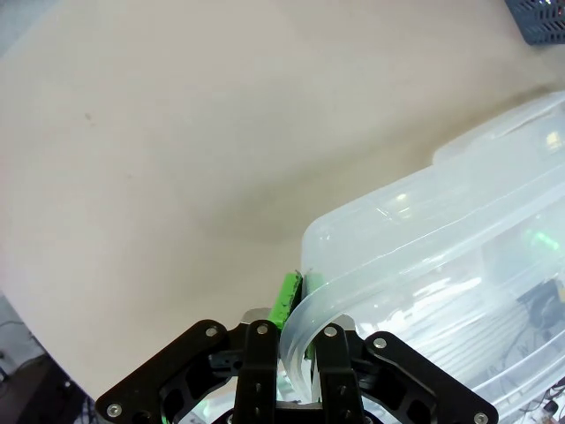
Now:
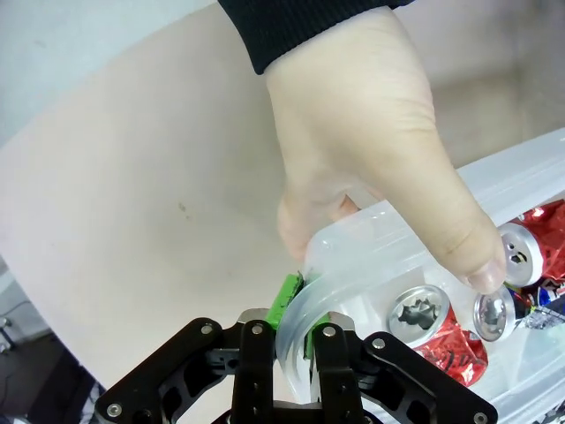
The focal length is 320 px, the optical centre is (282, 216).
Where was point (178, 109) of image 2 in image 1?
[86, 38]
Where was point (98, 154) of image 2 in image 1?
[30, 88]
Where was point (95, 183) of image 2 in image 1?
[27, 113]
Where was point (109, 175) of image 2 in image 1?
[36, 104]
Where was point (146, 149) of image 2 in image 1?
[63, 75]
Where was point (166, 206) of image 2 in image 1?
[76, 119]
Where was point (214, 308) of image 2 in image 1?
[122, 221]
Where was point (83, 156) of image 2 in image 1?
[20, 94]
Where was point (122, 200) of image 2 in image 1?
[45, 123]
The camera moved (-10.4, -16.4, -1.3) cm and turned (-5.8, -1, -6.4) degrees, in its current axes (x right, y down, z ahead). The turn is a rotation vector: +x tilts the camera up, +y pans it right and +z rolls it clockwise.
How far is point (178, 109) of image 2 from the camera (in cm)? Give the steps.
Same point in image 1: (86, 38)
Lens distortion: too large to triangulate
Estimated depth ~ 28.1 cm
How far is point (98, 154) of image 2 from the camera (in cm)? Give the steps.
Same point in image 1: (30, 88)
Lens distortion: too large to triangulate
Estimated depth ~ 29.4 cm
